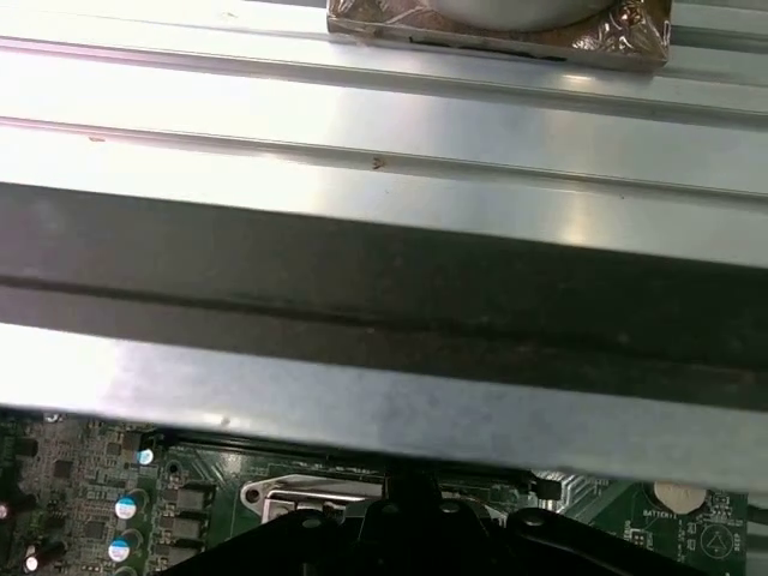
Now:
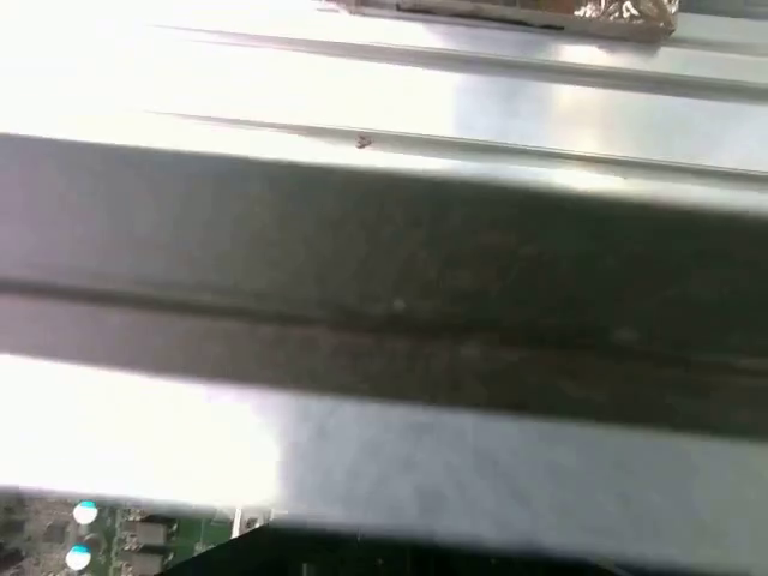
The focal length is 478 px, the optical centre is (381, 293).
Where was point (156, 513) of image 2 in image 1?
[190, 509]
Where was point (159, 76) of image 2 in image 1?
[190, 103]
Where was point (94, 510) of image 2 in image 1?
[132, 507]
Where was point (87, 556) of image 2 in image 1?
[126, 549]
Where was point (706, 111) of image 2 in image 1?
[700, 135]
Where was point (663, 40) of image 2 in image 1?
[656, 70]
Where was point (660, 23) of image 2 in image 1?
[654, 55]
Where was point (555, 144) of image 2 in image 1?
[559, 166]
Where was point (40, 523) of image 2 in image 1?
[80, 519]
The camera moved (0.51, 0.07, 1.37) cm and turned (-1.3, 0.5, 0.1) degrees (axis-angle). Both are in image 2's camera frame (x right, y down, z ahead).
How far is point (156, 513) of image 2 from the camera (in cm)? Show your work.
In image 1: (190, 509)
Lens distortion: small
Without the rotation = (190, 509) rotated by (1.3, -0.5, -0.1) degrees = (187, 497)
Shift in x = 187 − 156 = 31 px
Pixels from centre = 187 − 381 = -194 px
Depth = (focal length × move right − pixels from centre × move ahead) ÷ shift = (478 × 0.51 − (-194) × 1.37) ÷ 31 = (243.78 − (-265.78)) ÷ 31 = 509.56 ÷ 31 = 16.4 cm
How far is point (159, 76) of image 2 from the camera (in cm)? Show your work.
In image 1: (190, 103)
Lens distortion: small
Without the rotation = (190, 103) rotated by (1.3, -0.5, -0.1) degrees = (183, 90)
Shift in x = 183 − 159 = 24 px
Pixels from centre = 183 − 381 = -198 px
Depth = (focal length × move right − pixels from centre × move ahead) ÷ shift = (478 × 0.51 − (-198) × 1.37) ÷ 24 = (243.78 − (-271.26)) ÷ 24 = 515.04 ÷ 24 = 21.5 cm
